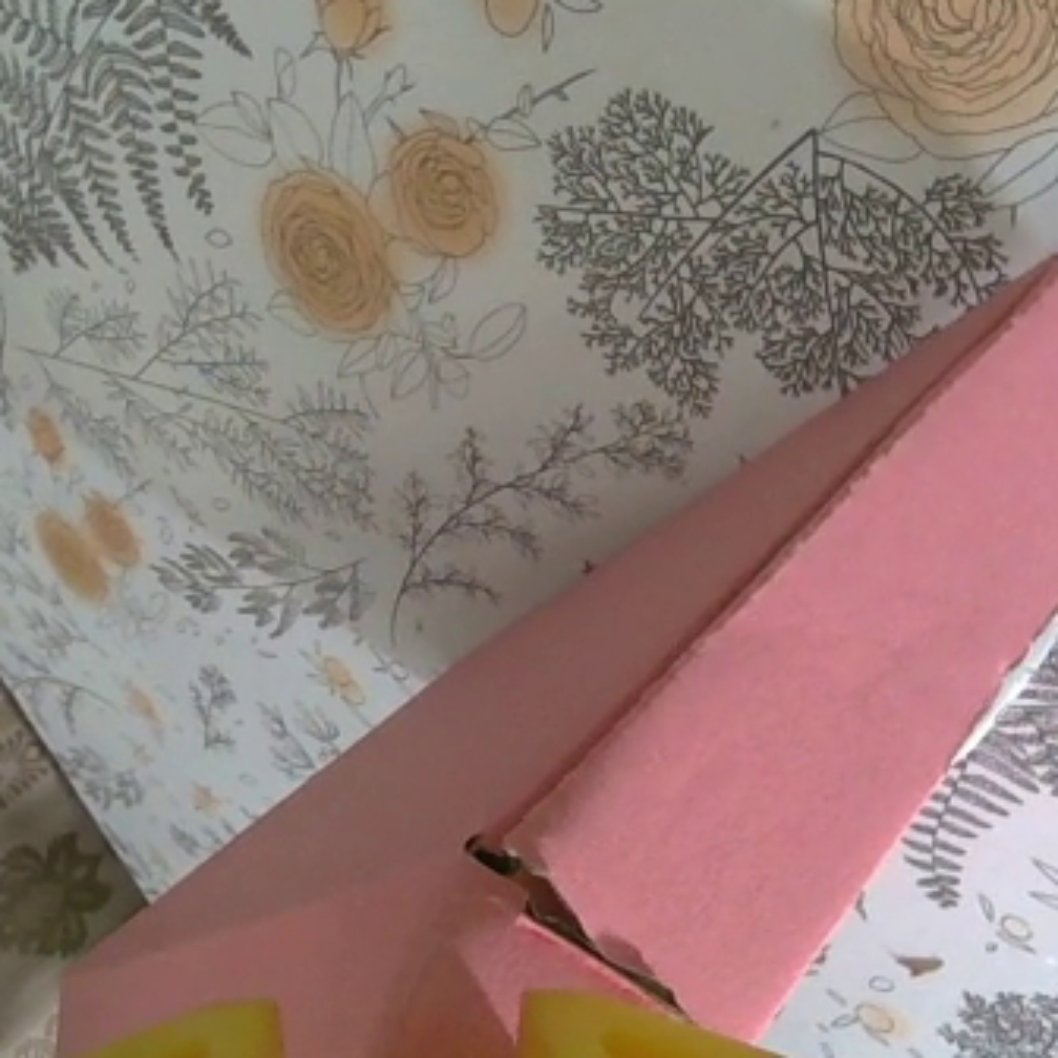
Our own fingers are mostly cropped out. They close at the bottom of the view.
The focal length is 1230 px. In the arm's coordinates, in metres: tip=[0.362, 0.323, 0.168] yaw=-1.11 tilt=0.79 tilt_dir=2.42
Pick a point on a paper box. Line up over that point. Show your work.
Paper box: at (653, 788)
Where the gripper would land: (604, 843)
Error right in the picture ≈ 0.000 m
Error up in the picture ≈ 0.000 m
Picture right, in the arm's axes = (cos(yaw), sin(yaw)) = (cos(-1.11), sin(-1.11)) = (0.445, -0.896)
Picture up, in the arm's axes = (-sin(yaw), cos(yaw)) = (0.896, 0.445)
Move = error right × picture right + error up × picture up = 0.000 × (0.445, -0.896) + 0.000 × (0.896, 0.445) = (0.000, 0.000) m
Goal = tip + move = (0.362, 0.323) + (0.000, 0.000) = (0.362, 0.323) m
Length of the move = √(0.000² + 0.000²) = 0.000 m
Already lined up (within 0.02 m)? 0.000 < 0.02, so yes
